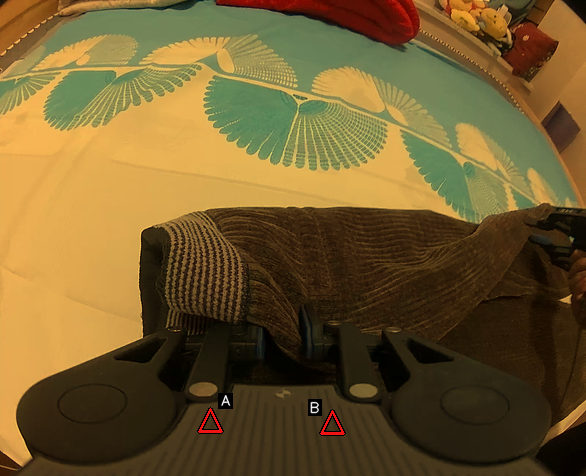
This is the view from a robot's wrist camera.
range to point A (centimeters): 5
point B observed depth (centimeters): 5
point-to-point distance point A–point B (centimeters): 3
